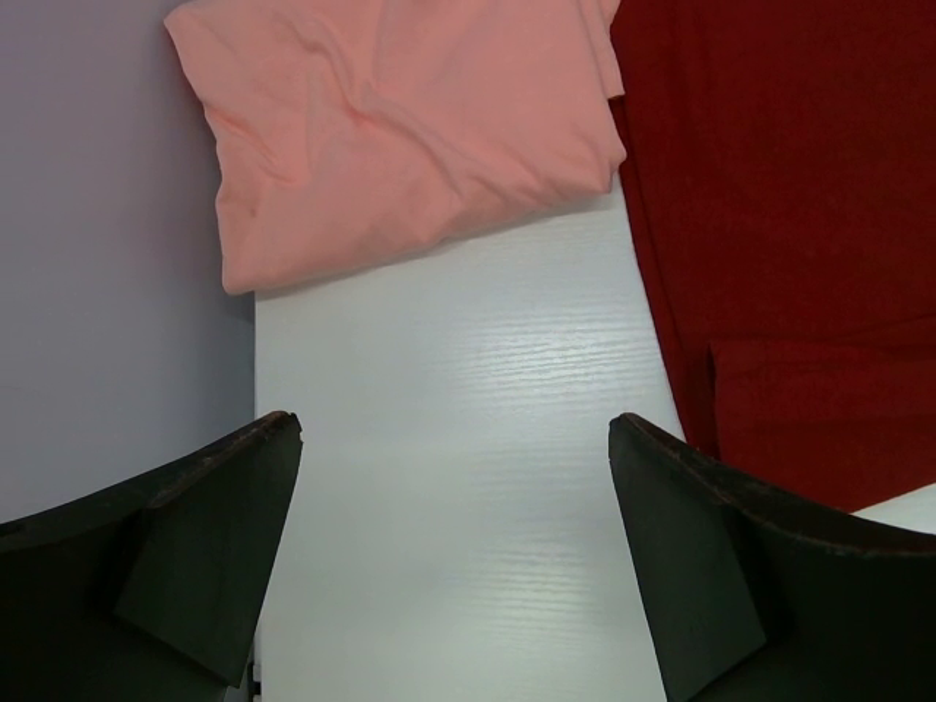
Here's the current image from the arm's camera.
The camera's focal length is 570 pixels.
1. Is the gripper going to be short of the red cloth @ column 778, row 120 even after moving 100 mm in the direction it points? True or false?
true
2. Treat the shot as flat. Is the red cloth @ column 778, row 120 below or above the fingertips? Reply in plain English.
In the shot, the red cloth @ column 778, row 120 is above the fingertips.
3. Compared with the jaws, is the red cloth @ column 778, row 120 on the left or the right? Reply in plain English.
The red cloth @ column 778, row 120 lies to the gripper's right.
